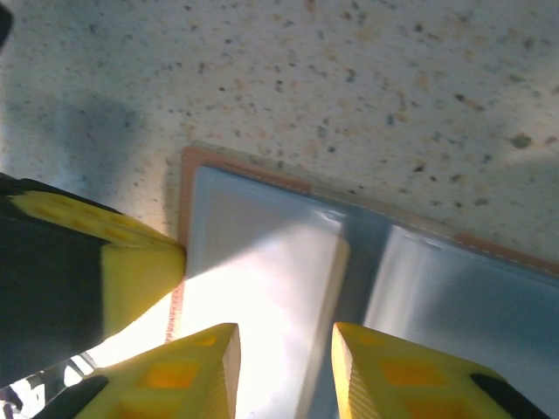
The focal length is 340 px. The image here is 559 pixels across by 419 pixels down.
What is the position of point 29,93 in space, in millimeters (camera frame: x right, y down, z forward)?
(-149, -71, 201)

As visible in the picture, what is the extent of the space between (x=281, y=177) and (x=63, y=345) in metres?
0.091

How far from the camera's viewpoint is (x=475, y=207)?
0.282 feet

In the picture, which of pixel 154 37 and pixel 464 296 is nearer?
pixel 464 296

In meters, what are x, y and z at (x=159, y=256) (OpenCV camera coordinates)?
(-0.046, 0.016, 0.128)

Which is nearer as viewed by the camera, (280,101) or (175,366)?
(175,366)

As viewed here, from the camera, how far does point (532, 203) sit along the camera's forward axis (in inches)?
3.13

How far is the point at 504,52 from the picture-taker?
0.253 ft

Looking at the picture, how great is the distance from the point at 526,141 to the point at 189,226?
119 millimetres

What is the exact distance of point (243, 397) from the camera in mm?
131

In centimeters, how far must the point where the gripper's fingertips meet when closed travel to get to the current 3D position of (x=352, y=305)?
2.3

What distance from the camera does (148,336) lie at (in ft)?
0.590

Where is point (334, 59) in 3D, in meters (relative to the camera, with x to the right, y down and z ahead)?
(0.015, -0.045, 0.099)

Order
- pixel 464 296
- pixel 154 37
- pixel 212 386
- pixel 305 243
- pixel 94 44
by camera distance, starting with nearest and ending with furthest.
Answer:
pixel 212 386
pixel 464 296
pixel 305 243
pixel 154 37
pixel 94 44

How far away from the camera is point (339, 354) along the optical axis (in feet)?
0.268

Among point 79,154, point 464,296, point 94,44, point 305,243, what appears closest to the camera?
point 464,296

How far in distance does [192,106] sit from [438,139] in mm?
90

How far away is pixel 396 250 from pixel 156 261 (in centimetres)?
8.6

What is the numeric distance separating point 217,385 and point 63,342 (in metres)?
0.075

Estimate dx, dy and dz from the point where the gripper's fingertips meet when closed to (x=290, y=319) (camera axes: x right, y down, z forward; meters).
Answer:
(0.002, 0.000, 0.019)

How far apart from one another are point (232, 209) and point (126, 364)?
2.43 inches

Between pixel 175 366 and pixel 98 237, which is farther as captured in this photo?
pixel 98 237

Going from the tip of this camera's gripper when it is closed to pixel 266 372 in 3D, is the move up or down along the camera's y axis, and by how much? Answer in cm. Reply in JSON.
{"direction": "down", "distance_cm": 2.2}

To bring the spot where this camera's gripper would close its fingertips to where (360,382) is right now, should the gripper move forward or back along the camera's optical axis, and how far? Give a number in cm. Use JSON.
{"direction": "back", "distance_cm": 3.1}

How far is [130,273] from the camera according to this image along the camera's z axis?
11.8 cm

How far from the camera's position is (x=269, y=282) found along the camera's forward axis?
0.115 meters

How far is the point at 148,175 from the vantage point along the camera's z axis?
154 mm
